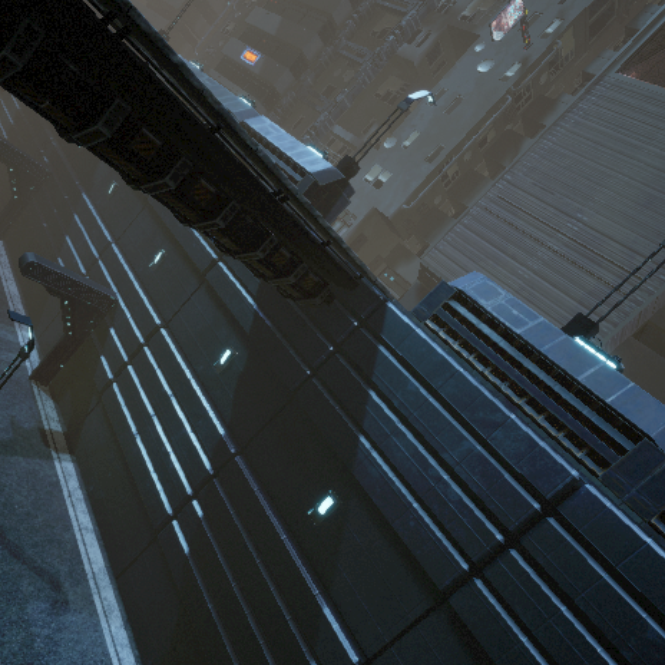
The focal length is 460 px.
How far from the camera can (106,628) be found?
12102mm

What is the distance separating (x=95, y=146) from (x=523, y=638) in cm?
1138

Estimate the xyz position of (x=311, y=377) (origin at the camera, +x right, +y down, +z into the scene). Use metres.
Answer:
(-0.61, 1.26, 12.49)

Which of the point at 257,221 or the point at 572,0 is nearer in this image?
the point at 257,221

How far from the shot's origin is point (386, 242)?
32686 mm

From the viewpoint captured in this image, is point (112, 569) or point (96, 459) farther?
point (96, 459)

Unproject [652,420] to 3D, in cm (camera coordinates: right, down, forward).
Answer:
(621, 175, 941)

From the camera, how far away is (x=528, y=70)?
27.9 meters

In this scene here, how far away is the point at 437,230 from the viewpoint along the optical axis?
28640 millimetres

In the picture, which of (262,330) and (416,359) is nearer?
(416,359)

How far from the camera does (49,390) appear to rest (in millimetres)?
18069

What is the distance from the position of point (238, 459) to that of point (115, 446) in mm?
5683

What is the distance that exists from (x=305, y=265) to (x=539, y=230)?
15765 millimetres

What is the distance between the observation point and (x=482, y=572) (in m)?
9.17

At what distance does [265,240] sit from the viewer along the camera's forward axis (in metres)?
9.96

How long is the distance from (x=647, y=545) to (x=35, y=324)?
921 inches

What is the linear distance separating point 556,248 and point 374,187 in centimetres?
1246

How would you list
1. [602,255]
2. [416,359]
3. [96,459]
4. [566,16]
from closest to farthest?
1. [416,359]
2. [96,459]
3. [602,255]
4. [566,16]

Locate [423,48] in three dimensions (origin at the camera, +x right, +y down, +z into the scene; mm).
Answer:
(5897, -18875, 32057)

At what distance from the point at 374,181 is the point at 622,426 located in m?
24.0

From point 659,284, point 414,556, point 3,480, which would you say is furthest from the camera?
point 659,284

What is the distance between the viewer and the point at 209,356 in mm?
14721

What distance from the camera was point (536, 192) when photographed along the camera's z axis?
76.6ft
